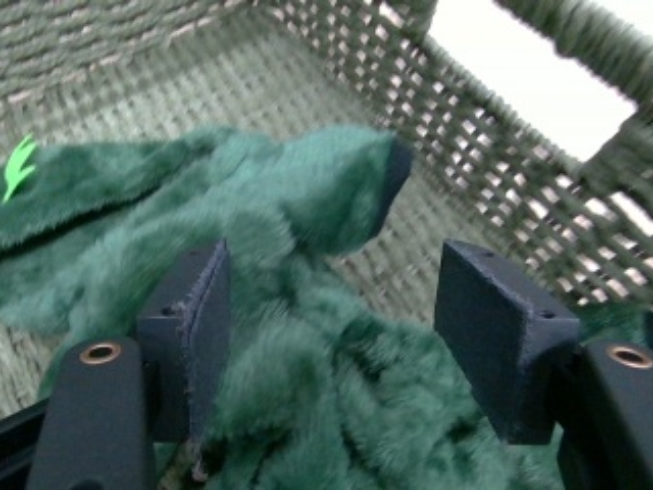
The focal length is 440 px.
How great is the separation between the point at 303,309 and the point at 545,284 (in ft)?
0.402

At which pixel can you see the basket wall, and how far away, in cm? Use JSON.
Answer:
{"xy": [515, 174], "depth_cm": 19.1}

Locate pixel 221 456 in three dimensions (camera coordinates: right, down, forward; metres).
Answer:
(-0.038, 0.076, 0.156)

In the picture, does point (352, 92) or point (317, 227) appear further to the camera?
point (352, 92)

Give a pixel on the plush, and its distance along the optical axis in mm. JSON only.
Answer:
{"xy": [313, 337], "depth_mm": 159}

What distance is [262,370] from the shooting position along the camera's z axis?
0.150 metres

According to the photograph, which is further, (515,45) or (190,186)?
(515,45)

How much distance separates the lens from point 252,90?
0.260 metres

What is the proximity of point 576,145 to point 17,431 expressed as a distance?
0.283 m

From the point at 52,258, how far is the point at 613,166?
22.0 cm

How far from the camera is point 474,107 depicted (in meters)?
0.185

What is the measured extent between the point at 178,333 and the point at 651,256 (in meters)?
0.164

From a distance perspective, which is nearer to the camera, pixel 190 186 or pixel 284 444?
pixel 284 444

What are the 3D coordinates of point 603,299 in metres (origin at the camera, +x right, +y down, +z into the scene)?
(0.115, 0.023, 0.192)

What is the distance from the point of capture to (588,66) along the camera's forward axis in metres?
0.131

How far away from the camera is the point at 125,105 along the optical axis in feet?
0.826

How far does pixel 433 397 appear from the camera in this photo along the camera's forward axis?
0.162m

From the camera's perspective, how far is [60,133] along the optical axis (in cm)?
24.1

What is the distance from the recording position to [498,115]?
0.579ft
